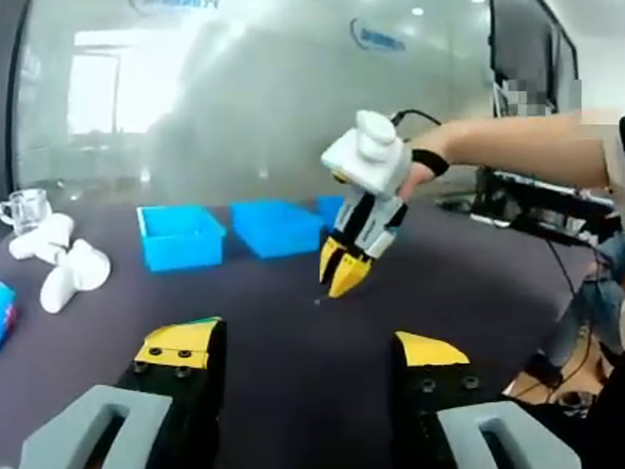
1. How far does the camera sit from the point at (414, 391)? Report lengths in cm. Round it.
8 centimetres.
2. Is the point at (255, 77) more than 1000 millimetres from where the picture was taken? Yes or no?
No.
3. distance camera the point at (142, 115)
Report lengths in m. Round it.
0.60 metres.
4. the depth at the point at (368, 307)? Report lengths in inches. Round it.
14 inches.
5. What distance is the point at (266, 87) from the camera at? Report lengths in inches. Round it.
29 inches.
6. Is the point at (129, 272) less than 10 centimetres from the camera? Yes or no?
No.
